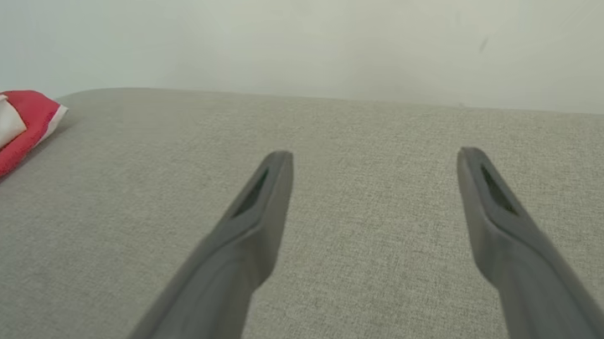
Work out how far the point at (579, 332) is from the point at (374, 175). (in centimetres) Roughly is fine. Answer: 24 cm
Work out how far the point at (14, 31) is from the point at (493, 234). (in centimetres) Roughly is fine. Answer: 102 cm
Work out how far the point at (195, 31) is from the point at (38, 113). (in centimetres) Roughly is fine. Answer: 27 cm
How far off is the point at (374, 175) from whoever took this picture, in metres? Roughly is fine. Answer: 0.29 m
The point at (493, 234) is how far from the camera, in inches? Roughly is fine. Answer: 3 in
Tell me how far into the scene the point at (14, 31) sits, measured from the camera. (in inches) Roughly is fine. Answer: 34 in
